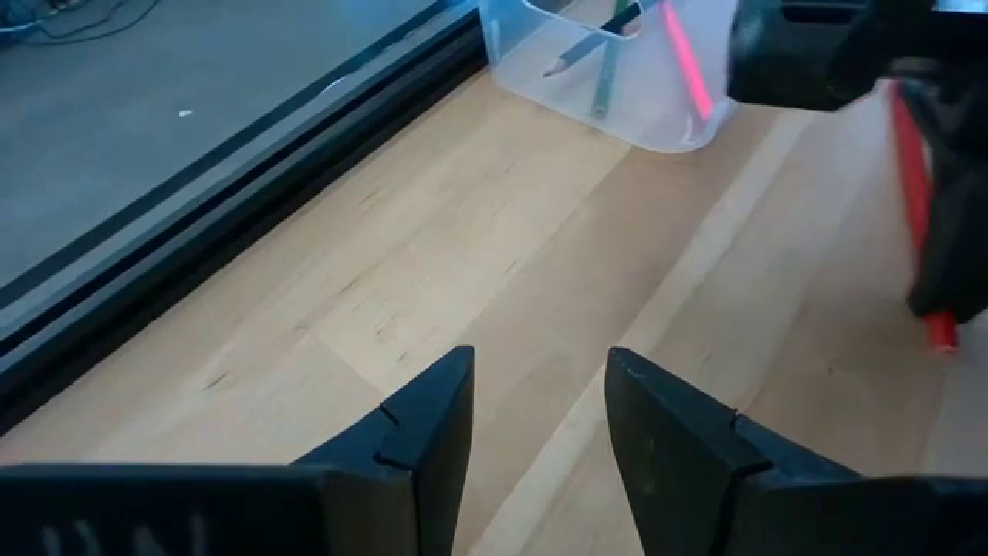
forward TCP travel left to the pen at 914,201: 117 millimetres
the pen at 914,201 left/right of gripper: right
